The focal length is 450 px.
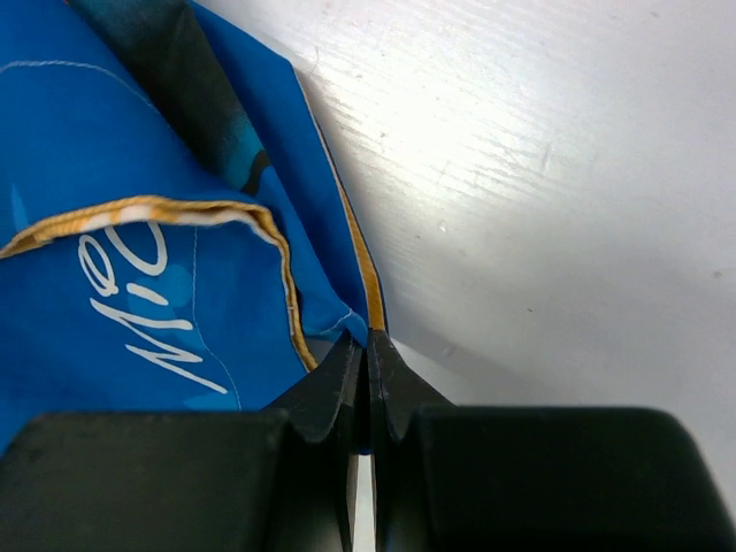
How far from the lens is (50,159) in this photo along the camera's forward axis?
127mm

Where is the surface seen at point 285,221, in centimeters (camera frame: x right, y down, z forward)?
(-2.6, -1.8, 15.1)

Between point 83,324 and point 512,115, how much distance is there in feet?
0.626

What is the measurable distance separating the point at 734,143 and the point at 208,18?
185 millimetres

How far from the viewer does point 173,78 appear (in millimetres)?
156

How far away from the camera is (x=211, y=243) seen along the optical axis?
15.8 centimetres

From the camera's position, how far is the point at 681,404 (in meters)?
0.162

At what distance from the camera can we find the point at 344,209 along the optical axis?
16.0 cm

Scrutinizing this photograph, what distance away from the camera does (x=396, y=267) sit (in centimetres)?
18.1

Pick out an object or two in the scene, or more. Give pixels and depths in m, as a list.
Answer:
- orange-edged cloth [139, 289]: 0.167 m

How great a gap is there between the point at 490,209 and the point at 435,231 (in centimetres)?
2.2

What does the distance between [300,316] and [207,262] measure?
38 mm

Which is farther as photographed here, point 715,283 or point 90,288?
point 90,288

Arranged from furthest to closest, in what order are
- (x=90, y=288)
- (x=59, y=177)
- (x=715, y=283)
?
(x=90, y=288) → (x=715, y=283) → (x=59, y=177)

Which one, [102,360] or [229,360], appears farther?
[102,360]

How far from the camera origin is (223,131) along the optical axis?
0.505 ft

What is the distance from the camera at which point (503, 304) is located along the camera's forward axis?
0.567 ft

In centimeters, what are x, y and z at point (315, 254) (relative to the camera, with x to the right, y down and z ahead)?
(-1.7, -0.7, 16.2)
